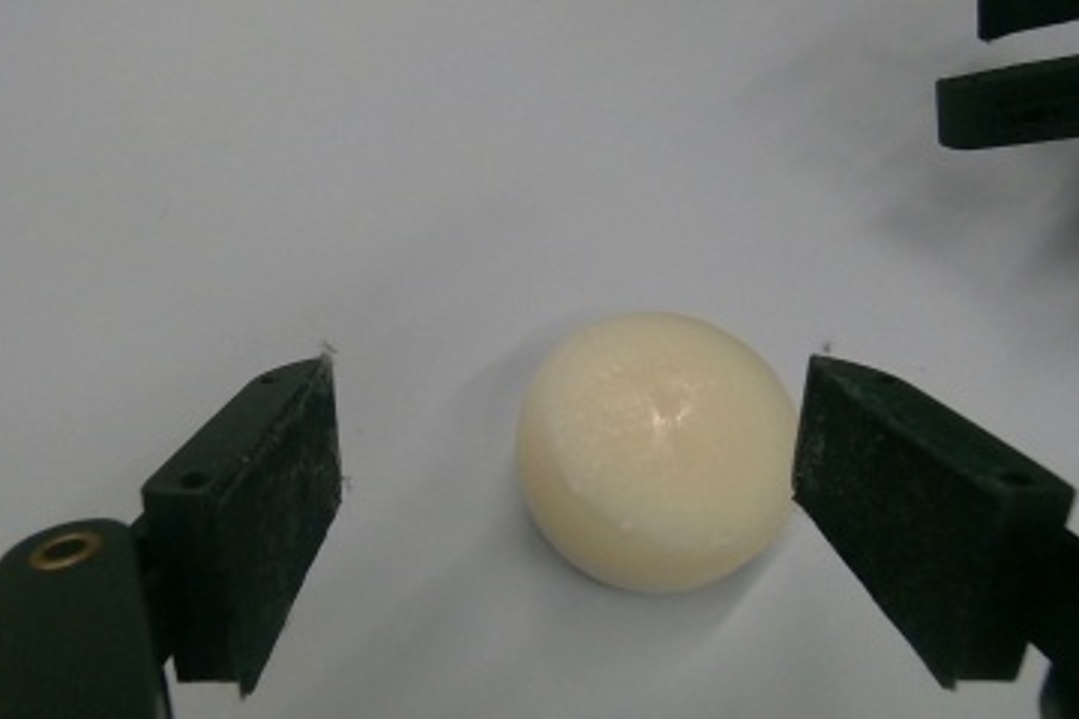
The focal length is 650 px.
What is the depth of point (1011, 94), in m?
0.196
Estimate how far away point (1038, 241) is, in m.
0.234
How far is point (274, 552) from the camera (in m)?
0.077
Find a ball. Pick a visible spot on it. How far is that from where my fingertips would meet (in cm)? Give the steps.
Where the fingertips would meet: pixel (559, 397), depth ≈ 11.2 cm
Ball: pixel (654, 447), depth ≈ 14.1 cm
Ahead = object depth − fingertip depth = 14.1 − 11.2 = 2.9 cm
Right of the fingertips ≈ 2.4 cm
Down from the fingertips ≈ 1.3 cm
Total distance = √(ahead² + right² + down²) = √(2.9² + 2.4² + 1.3²) = 4.0 cm
